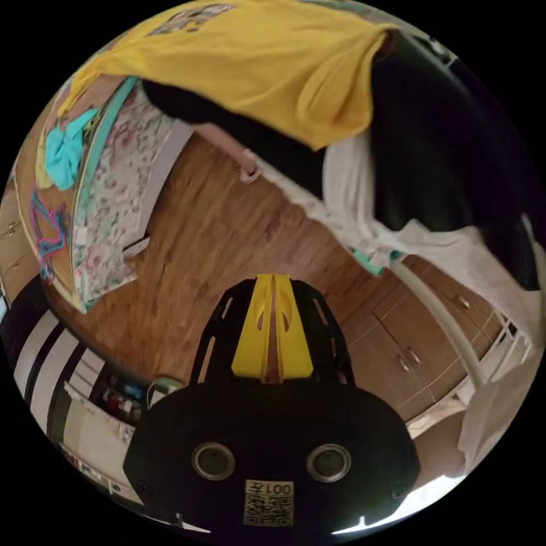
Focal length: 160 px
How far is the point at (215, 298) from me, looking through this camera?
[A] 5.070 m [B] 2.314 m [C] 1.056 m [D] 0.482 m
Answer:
C
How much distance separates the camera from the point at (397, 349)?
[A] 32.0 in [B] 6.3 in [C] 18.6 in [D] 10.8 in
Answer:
A
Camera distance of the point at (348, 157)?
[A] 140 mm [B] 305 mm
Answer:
A
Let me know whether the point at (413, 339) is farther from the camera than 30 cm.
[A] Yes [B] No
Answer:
A
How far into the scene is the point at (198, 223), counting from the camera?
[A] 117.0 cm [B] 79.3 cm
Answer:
B
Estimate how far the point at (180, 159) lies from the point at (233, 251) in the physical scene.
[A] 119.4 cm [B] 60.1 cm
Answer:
B
